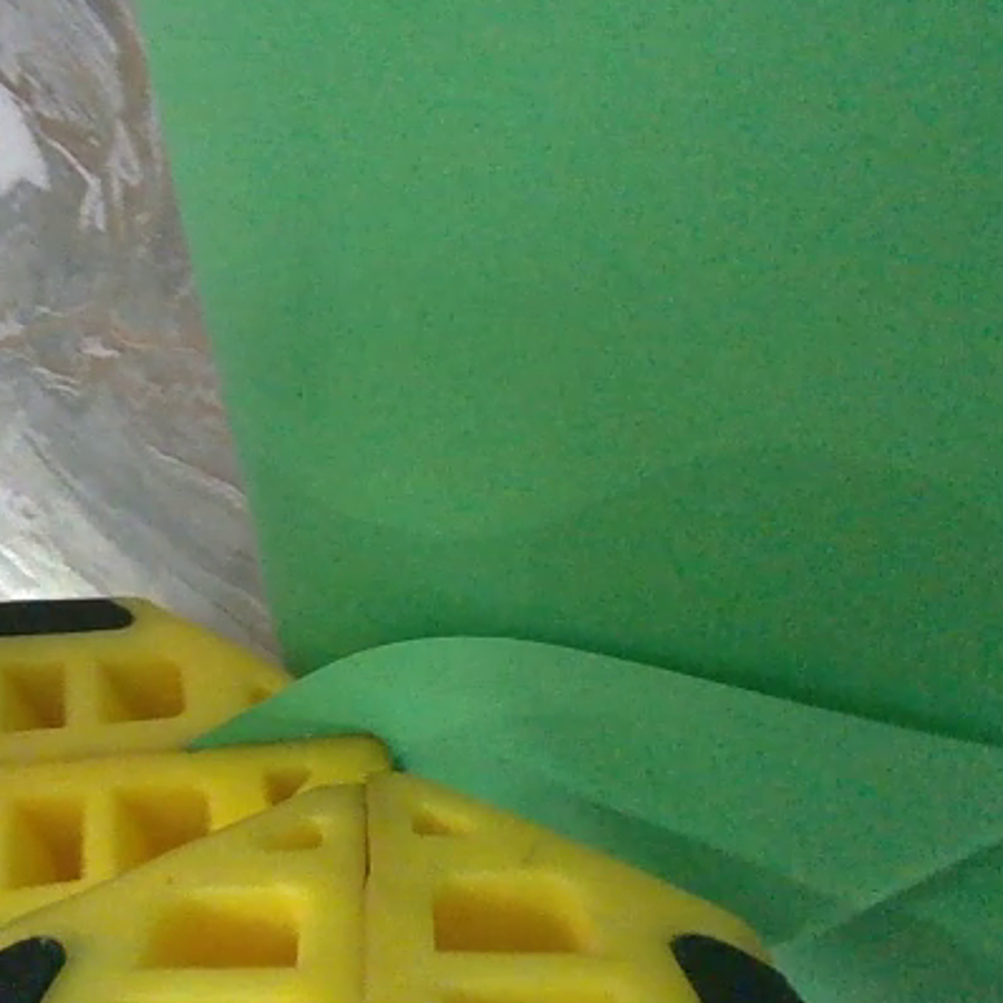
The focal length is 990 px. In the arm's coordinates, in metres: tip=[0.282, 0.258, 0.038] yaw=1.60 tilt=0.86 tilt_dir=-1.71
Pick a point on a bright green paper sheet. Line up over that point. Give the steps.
Bright green paper sheet: at (953, 895)
Where the gripper would land: (463, 772)
Gap right in the image ≈ 0.042 m
Gap up in the image ≈ 0.006 m (as if seen from straight overhead; perspective puts the point's pixel below the landing spot)
Image right, in the arm's axes = (cos(yaw), sin(yaw)) = (cos(1.60), sin(1.60)) = (-0.029, 1.000)
Image up, in the arm's axes = (-sin(yaw), cos(yaw)) = (-1.000, -0.029)
Move = gap right × image right + gap up × image up = 0.042 × (-0.029, 1.000) + 0.006 × (-1.000, -0.029) = (-0.007, 0.042) m
Target = tip + move = (0.282, 0.258) + (-0.007, 0.042) = (0.275, 0.300) m
Distance to move = √((-0.007)² + 0.042²) = 0.043 m
Lined up before the move (within 0.02 m)? 0.043 ≥ 0.02, so no
